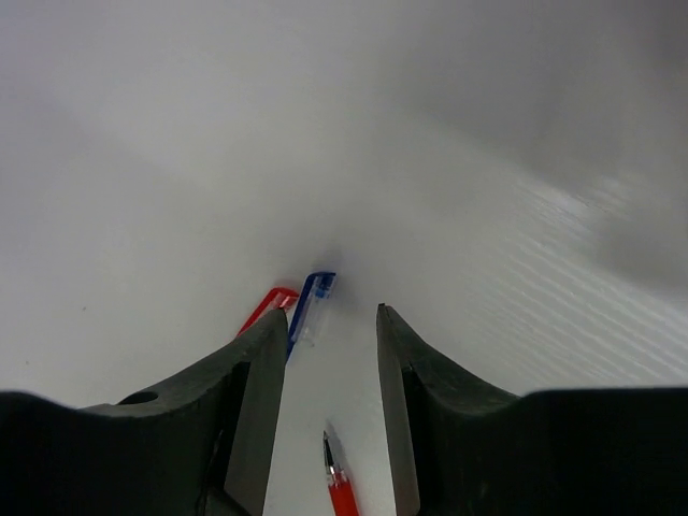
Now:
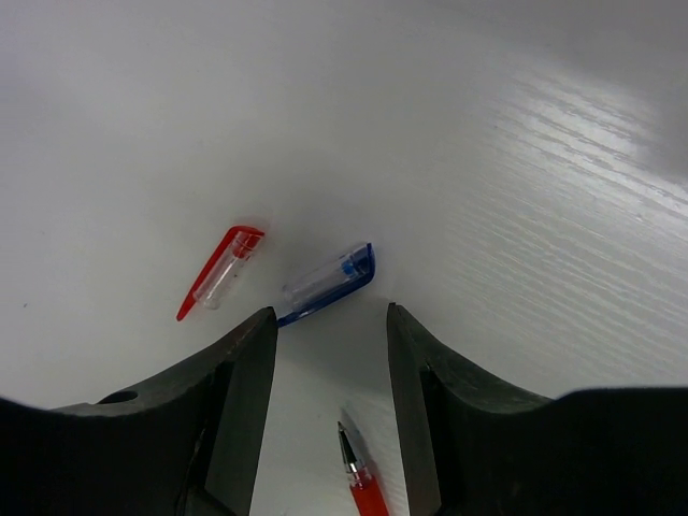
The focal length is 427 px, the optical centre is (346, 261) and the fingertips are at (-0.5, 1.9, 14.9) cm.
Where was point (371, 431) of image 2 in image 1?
[350, 441]
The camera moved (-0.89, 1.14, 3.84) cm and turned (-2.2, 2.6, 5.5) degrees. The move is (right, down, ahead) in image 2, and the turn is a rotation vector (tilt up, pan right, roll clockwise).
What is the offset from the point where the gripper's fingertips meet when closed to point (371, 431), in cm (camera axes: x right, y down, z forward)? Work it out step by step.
Same point in image 1: (350, 441)
Lens distortion: small
With the camera's turn undone = (350, 441) rotated by (2.2, -2.6, -5.5) degrees = (347, 422)
Shift in x = 347 − 371 = -24 px
Pixels from centre = 347 − 346 = 1 px
Depth = (focal length × move right − pixels from centre × move ahead) / shift = (427 × (-0.89) − 1 × 3.84) / (-24) = (-380.03 − 3.84) / (-24) = -383.87 / (-24) = 16.0 cm
Right of the camera = (x − centre x) × depth / focal length = (371 − 346) × 16.0 / 427 = 0.9 cm
Down from the camera = (y − centre y) × depth / focal length = (431 − 261) × 16.0 / 427 = 6.4 cm
From the fingertips = (right, down, depth) − fingertips = (0.9, 6.4, 16.0) − (-0.5, 1.9, 14.9) = (1.4, 4.5, 1.1) cm
Between the fingers? no
